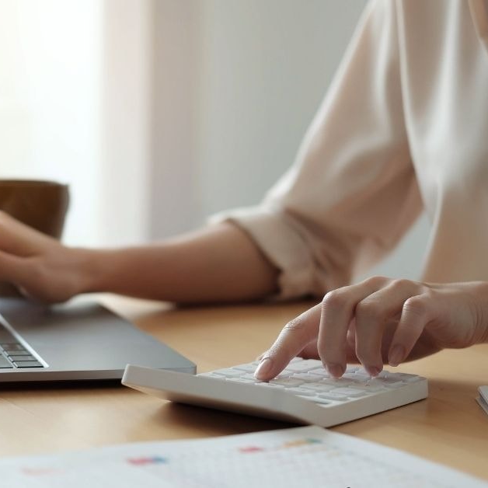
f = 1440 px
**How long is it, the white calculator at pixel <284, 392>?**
About 160 mm

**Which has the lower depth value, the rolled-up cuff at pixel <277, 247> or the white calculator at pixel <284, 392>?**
The white calculator

